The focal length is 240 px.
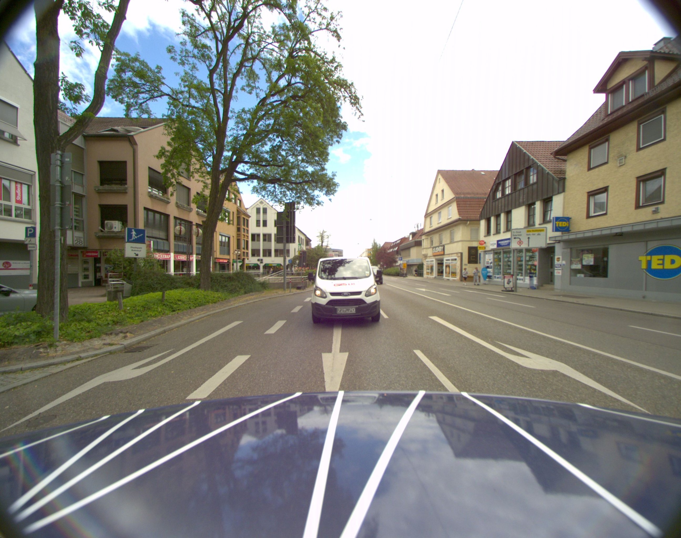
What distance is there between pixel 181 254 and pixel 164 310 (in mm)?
18527

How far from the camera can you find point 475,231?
2754 cm

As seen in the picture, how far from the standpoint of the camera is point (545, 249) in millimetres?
14148

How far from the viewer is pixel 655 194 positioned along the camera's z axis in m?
10.6

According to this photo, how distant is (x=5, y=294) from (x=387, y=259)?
65374 millimetres

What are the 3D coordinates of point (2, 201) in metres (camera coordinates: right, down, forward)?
(-17.95, -3.73, 12.66)

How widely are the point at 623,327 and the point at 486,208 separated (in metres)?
19.0

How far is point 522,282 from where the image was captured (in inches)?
728

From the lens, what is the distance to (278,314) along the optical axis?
909 cm

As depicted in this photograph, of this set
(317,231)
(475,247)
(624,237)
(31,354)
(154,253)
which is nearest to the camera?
(31,354)

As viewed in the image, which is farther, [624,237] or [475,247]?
[475,247]

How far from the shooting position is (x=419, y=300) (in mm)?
11995

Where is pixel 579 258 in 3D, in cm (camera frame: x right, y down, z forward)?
(1430, -81, 1441)

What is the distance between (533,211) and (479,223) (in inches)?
379

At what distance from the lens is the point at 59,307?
556cm

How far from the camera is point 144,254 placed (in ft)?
39.8

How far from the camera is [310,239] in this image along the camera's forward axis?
73268 mm

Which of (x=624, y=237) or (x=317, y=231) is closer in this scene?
(x=624, y=237)

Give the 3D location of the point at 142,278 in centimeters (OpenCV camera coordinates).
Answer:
(-992, 32, 1189)

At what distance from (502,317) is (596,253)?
12534mm

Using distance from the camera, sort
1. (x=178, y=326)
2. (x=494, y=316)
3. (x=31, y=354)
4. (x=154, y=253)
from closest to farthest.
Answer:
1. (x=31, y=354)
2. (x=178, y=326)
3. (x=494, y=316)
4. (x=154, y=253)

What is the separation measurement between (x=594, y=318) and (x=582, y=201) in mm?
9803

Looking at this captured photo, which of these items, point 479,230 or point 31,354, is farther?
point 479,230
